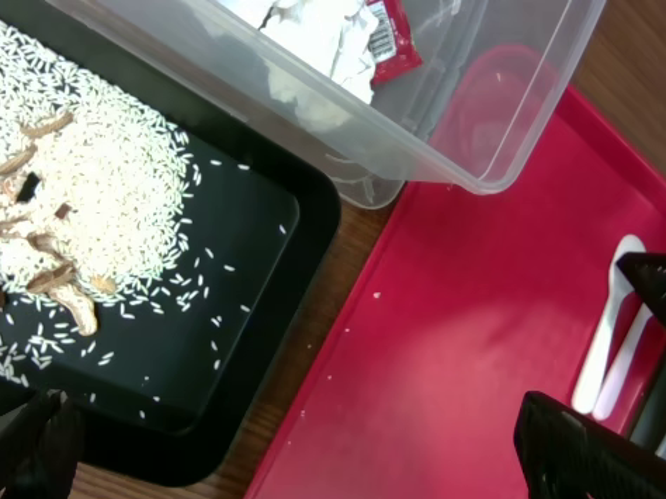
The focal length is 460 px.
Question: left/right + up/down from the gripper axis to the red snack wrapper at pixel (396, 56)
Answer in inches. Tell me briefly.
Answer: Go 2.4 inches to the right and 2.3 inches up.

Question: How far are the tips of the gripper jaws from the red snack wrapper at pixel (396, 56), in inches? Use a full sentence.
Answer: The Euclidean distance from the gripper fingertips to the red snack wrapper at pixel (396, 56) is 10.1 inches.

